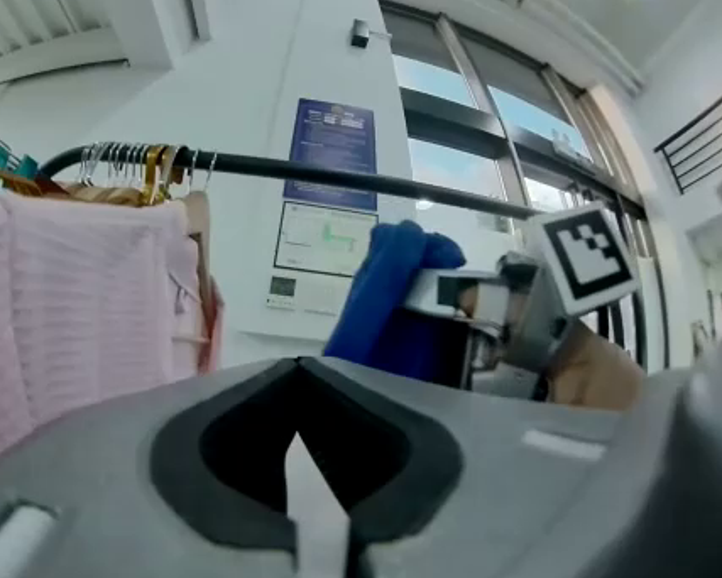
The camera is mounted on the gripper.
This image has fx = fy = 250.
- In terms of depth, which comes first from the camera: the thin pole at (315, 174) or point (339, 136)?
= thin pole at (315, 174)
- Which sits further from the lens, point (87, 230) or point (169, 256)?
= point (169, 256)
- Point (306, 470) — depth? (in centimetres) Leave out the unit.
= 65.4
